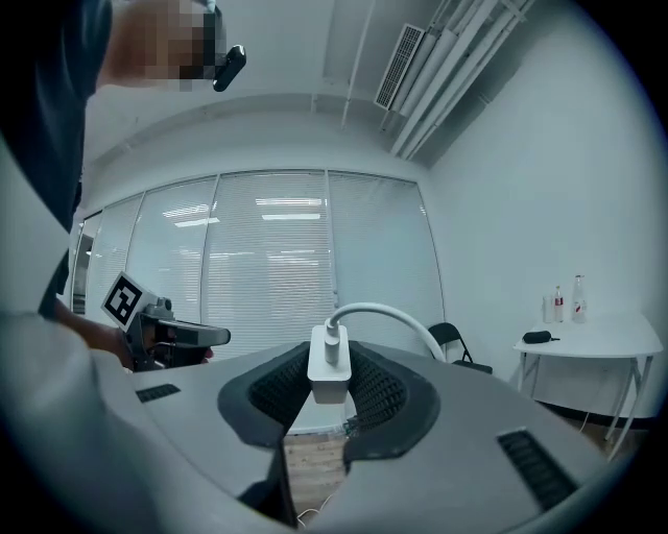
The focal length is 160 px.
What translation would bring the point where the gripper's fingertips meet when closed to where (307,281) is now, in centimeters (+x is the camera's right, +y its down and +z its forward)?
(-19.3, 7.6, 112.0)

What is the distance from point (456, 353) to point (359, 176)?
6.893ft

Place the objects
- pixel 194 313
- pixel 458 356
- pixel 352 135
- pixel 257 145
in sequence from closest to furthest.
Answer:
pixel 194 313
pixel 458 356
pixel 257 145
pixel 352 135

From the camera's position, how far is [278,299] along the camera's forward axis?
1159mm

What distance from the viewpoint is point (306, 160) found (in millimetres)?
1474

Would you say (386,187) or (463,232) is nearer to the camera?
(463,232)

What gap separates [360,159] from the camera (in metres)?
1.586

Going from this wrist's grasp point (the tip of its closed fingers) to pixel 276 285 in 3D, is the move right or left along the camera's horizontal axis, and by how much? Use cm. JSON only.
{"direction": "left", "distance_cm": 43.4}

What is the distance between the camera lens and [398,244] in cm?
143.4

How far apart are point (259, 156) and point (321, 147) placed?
0.698 metres

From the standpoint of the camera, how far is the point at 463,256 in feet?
4.276

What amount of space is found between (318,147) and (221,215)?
49.55 inches

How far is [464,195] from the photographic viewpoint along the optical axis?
4.070ft

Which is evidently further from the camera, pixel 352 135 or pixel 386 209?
pixel 352 135

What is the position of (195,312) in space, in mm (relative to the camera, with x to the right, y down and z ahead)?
(-1117, 390, 1017)

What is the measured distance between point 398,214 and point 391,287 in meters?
0.756

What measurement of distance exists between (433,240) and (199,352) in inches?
74.26

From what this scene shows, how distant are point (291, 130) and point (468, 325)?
2.881 meters

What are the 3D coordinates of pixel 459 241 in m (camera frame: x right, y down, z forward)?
(1.301, -0.238, 1.351)

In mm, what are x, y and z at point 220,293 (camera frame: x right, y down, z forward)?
(-890, 230, 1091)

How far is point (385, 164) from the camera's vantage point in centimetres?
162.9

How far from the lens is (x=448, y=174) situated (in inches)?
55.82

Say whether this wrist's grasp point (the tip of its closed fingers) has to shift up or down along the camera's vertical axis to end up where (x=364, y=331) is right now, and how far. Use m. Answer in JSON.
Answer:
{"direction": "down", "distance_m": 0.491}

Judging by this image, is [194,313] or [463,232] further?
[463,232]

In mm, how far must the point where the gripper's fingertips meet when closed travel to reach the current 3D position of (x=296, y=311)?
1131

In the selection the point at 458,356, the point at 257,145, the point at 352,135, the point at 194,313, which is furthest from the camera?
the point at 352,135

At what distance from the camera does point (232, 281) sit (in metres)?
1.127
